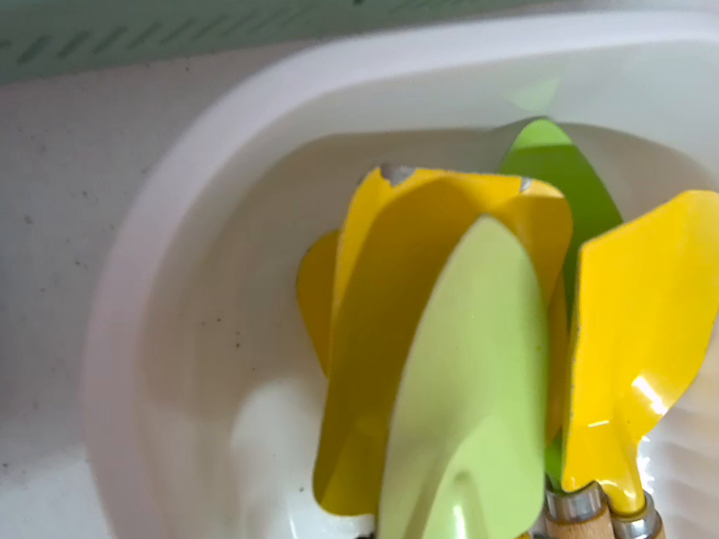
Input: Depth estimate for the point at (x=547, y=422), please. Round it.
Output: about 0.13 metres
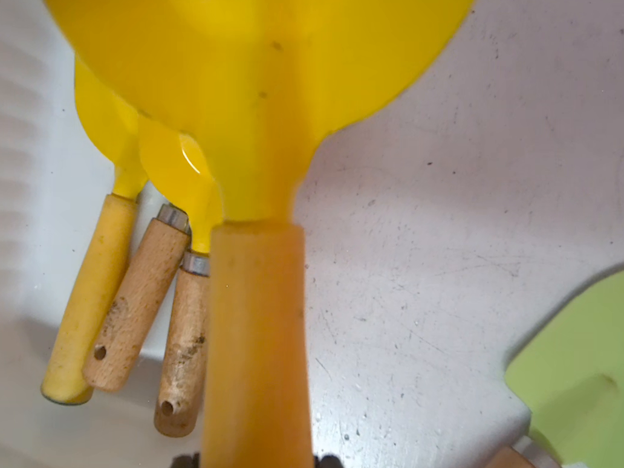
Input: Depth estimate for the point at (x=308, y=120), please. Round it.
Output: about 0.08 metres
